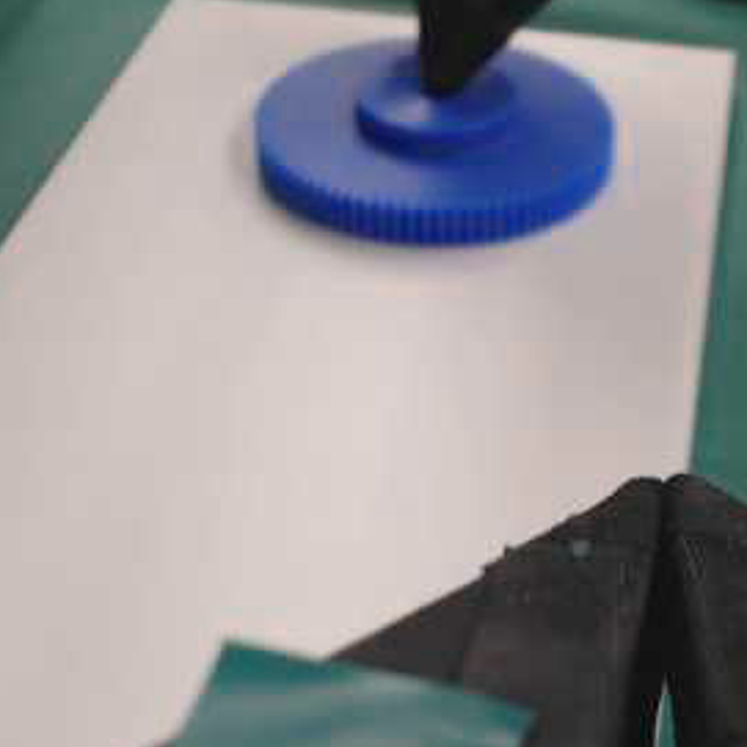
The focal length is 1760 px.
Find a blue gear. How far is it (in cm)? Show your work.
Location: (373, 158)
Edges: (260, 143), (613, 143)
Size in pixels = 613 - 260 = 353 px
Physical size ≈ 11.9 cm
Distance from the camera = focal length * physical size / size in pixels = 1760 * 11.9 / 353 = 59.3 cm
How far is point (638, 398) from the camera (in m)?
0.511
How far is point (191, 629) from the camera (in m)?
0.426
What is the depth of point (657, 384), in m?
0.517
